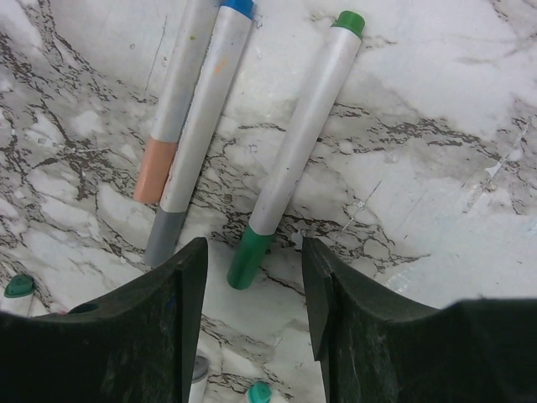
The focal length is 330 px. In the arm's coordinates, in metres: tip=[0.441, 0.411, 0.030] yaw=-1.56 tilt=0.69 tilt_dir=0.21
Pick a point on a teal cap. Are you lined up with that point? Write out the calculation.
Teal cap: at (260, 389)
Spot straight below the gripper: (254, 243)
Error right in the image ~ 0.001 m
Error up in the image ~ -0.084 m
Image right, in the arm's axes = (cos(yaw), sin(yaw)) = (cos(-1.56), sin(-1.56)) = (0.011, -1.000)
Image up, in the arm's axes = (-sin(yaw), cos(yaw)) = (1.000, 0.011)
Move = error right * image right + error up * image up = 0.001 * (0.011, -1.000) + (-0.084) * (1.000, 0.011) = (-0.084, -0.002) m
Target = tip + move = (0.441, 0.411) + (-0.084, -0.002) = (0.357, 0.409) m
Length of the move = sqrt((-0.084)**2 + (-0.002)**2) = 0.084 m
Lined up (within 0.02 m)? 0.084 >= 0.02, so no
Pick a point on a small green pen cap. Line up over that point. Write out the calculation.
Small green pen cap: at (349, 20)
Spot straight below the gripper: (254, 243)
Error right in the image ~ 0.037 m
Error up in the image ~ 0.088 m
Image right, in the arm's axes = (cos(yaw), sin(yaw)) = (cos(-1.56), sin(-1.56)) = (0.011, -1.000)
Image up, in the arm's axes = (-sin(yaw), cos(yaw)) = (1.000, 0.011)
Move = error right * image right + error up * image up = 0.037 * (0.011, -1.000) + 0.088 * (1.000, 0.011) = (0.088, -0.036) m
Target = tip + move = (0.441, 0.411) + (0.088, -0.036) = (0.529, 0.375) m
Length of the move = sqrt(0.088**2 + (-0.036)**2) = 0.095 m
Lined up before the move (within 0.02 m)? 0.095 >= 0.02, so no
